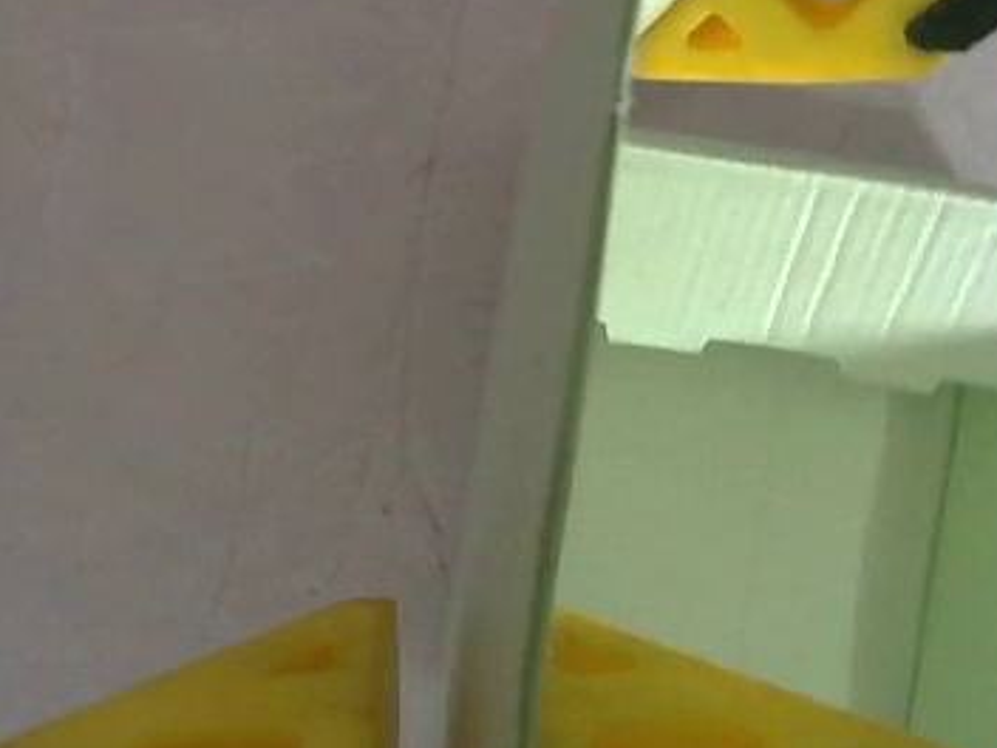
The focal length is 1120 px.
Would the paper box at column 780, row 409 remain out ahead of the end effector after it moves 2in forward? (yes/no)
Yes.
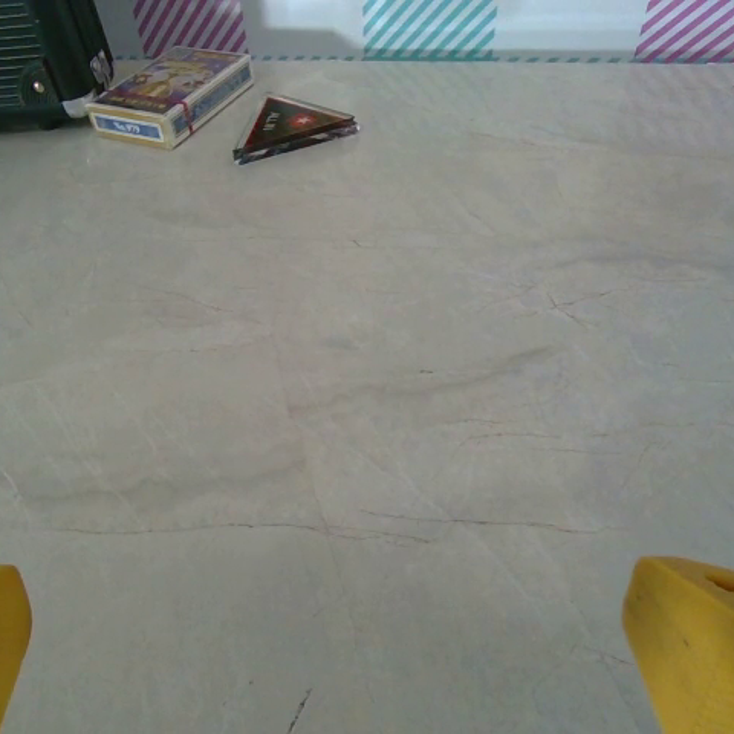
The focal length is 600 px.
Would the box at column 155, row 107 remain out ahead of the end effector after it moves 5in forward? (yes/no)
Yes.
